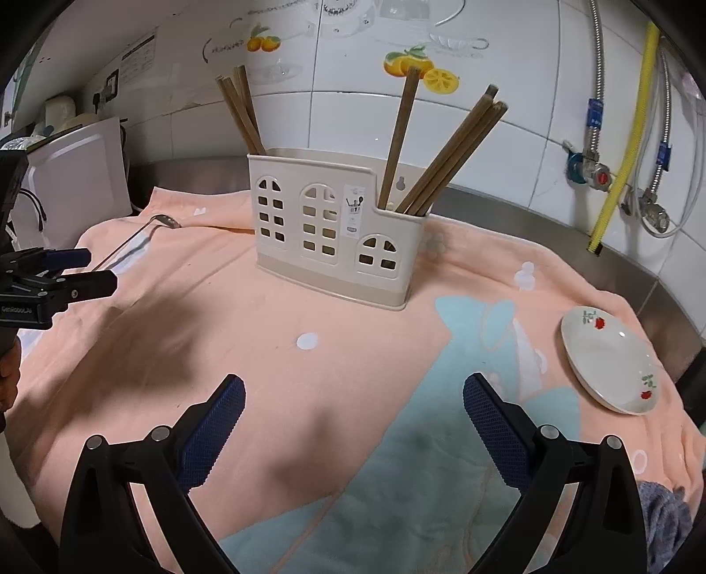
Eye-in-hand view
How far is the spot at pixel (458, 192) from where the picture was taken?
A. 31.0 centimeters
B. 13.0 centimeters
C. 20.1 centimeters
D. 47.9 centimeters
A
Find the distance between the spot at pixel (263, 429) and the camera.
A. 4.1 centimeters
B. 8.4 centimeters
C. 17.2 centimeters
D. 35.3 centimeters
C
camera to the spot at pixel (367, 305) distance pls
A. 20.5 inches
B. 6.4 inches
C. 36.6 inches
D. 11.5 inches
D
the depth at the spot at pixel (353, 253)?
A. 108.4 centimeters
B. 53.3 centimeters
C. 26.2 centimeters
C
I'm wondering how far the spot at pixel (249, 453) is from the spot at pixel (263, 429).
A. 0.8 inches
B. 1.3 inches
A
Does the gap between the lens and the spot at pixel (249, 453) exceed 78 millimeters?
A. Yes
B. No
A
